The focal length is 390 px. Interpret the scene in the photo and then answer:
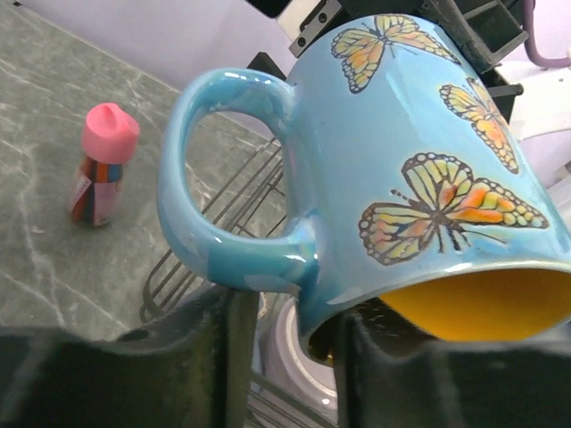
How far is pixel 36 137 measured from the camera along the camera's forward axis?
441 millimetres

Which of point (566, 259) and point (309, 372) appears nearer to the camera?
point (566, 259)

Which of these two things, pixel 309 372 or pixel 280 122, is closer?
pixel 280 122

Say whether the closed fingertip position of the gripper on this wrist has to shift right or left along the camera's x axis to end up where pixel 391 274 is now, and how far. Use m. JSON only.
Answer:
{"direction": "right", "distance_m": 0.021}

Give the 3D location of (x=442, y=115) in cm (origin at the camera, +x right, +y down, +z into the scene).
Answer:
(4.5, -2.8, 10.8)

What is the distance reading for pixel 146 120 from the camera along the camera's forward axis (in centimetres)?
55.0

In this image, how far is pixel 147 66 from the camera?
668mm

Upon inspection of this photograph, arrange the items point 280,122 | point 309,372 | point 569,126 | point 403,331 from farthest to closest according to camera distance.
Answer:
point 569,126, point 309,372, point 280,122, point 403,331

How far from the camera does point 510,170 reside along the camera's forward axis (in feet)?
0.323

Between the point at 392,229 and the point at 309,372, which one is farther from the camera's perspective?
the point at 309,372

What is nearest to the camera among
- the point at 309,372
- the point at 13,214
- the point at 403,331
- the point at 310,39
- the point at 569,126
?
the point at 403,331

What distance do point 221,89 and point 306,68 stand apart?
34 millimetres

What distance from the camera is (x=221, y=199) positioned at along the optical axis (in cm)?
51.9

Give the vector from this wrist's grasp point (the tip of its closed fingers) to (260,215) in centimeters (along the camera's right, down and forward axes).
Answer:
(-3.7, -1.6, 38.6)

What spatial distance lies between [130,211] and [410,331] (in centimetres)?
41.0

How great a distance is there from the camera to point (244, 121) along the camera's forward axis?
26.59 inches

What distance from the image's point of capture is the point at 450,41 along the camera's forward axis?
0.140 meters

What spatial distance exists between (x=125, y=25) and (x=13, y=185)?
14.23 inches

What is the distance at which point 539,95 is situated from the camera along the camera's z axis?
306mm

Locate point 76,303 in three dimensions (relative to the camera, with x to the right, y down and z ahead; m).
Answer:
(-0.182, 0.078, 0.345)

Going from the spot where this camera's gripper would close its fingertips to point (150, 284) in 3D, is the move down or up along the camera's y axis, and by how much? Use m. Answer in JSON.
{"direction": "down", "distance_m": 0.052}

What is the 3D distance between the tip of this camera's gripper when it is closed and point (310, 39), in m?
0.161

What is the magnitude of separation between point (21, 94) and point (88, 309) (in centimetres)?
29.2

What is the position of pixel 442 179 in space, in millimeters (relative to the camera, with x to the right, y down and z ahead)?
(40, -9, 95)

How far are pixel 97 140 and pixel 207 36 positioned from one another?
375mm

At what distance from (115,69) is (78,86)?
3.13 inches

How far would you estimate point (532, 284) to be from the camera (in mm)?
115
